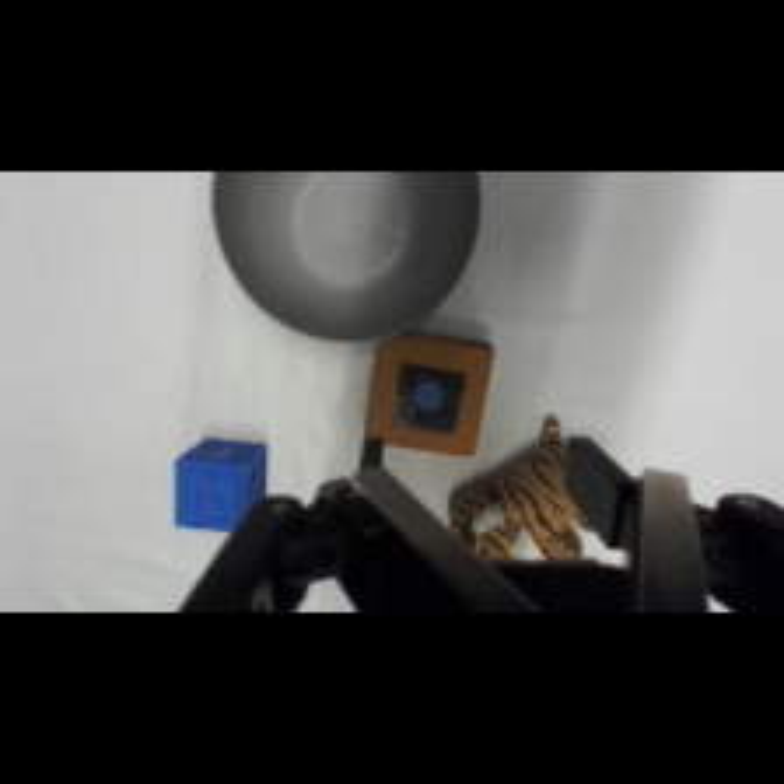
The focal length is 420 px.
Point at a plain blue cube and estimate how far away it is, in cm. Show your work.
Location: (218, 481)
Opposite edges: (220, 439), (220, 530)
Apparent size = 530 - 439 = 91 px
Actual size ~ 7.5 cm
Distance = focal length * actual size / apparent size = 420 * 7.5 / 91 = 34.6 cm
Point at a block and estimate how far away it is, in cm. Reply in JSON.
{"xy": [428, 397], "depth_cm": 33.2}
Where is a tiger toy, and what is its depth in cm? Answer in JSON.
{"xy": [526, 509], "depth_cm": 32.7}
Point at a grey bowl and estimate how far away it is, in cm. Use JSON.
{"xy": [348, 246], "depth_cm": 34.4}
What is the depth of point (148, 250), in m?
0.35
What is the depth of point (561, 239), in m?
0.35
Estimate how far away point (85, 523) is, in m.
0.39
